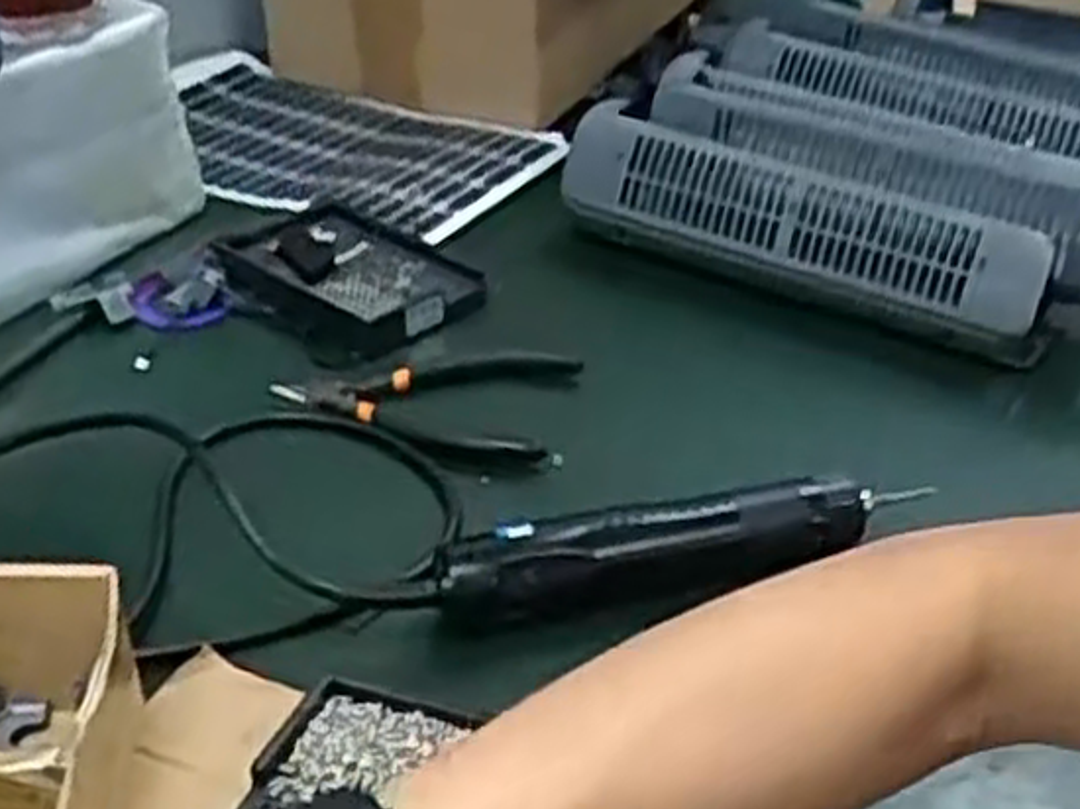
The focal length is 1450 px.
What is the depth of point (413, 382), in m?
0.768
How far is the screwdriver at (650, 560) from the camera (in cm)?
65.3
